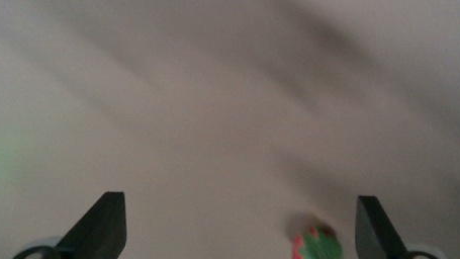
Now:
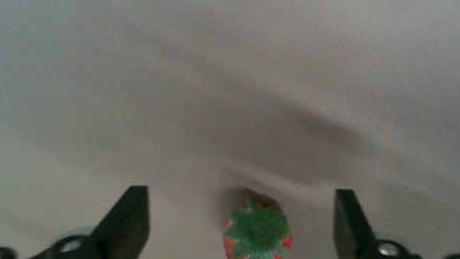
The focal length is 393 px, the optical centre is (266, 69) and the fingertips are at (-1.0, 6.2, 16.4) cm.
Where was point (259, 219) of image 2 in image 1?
[322, 243]
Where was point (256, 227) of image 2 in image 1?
[320, 250]
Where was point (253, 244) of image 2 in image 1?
out of view
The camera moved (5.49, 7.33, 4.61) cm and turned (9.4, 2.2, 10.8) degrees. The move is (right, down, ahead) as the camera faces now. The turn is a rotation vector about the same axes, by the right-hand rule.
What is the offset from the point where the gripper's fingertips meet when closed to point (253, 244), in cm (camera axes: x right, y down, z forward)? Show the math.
Same point in image 1: out of view, so can't triangulate
Depth by eye ≈ 16.8 cm
Right of the camera = (x - centre x) * depth / focal length = (253 - 266) * 16.8 / 393 = -0.6 cm
Down from the camera = (y - centre y) * depth / focal length = (244 - 69) * 16.8 / 393 = 7.5 cm
From the fingertips = (right, down, depth) - fingertips = (-0.6, 7.5, 16.8) - (-1.0, 6.2, 16.4) = (0.4, 1.3, 0.4) cm
Between the fingers? maybe
